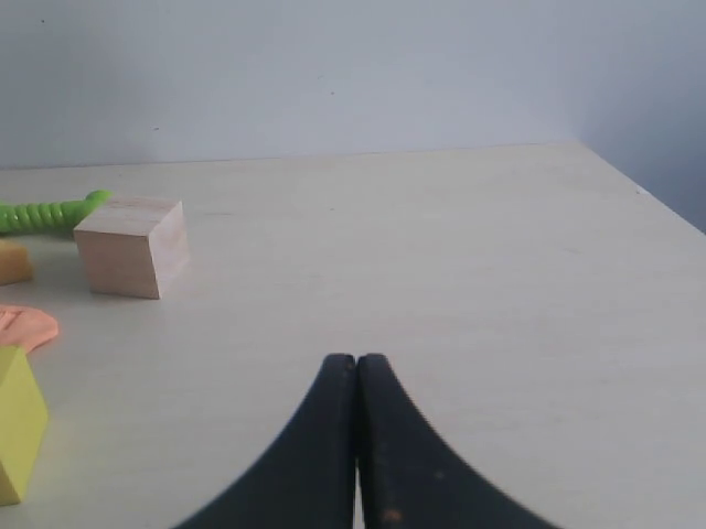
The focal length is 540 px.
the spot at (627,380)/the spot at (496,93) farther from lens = The spot at (496,93)
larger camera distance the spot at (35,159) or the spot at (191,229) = The spot at (35,159)
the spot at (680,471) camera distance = 30.8 cm
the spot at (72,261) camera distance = 48.6 cm
